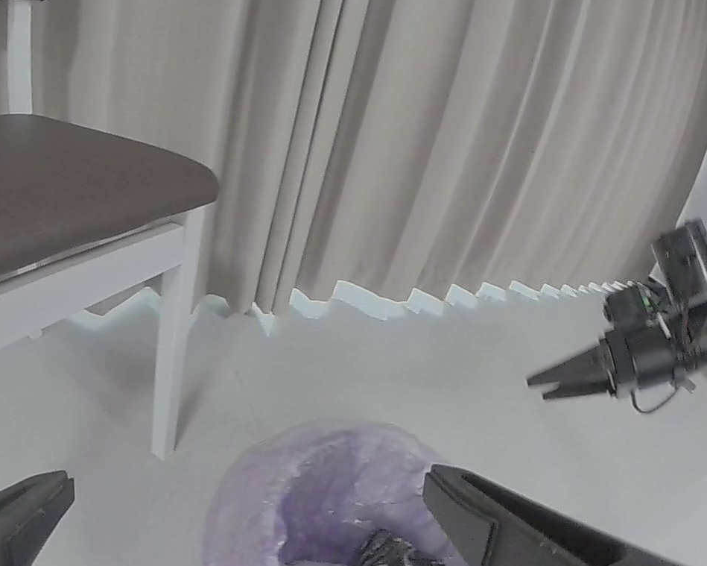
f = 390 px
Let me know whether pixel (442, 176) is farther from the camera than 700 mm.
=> Yes.
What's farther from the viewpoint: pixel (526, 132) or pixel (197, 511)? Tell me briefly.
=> Depth comparison of pixel (526, 132) and pixel (197, 511): the farther is pixel (526, 132).
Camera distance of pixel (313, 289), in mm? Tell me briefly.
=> From where the picture was taken, pixel (313, 289) is about 986 mm away.
